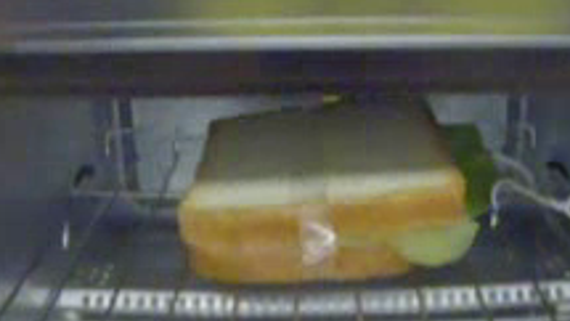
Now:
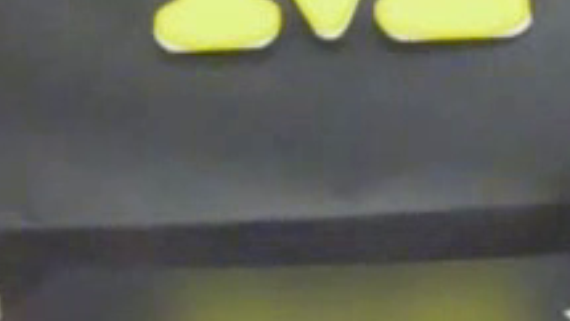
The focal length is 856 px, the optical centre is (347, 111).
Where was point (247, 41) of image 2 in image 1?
out of view
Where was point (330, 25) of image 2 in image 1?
out of view
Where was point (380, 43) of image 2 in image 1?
out of view
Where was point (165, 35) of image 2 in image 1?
out of view
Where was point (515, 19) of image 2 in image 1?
out of view
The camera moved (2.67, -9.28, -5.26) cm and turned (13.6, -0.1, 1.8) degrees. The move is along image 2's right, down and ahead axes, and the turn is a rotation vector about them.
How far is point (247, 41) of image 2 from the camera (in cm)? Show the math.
Match in image 1: out of view, so can't triangulate
Depth ≈ 75.2 cm
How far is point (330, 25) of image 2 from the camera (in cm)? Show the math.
Match in image 1: out of view, so can't triangulate
Depth ≈ 76.3 cm
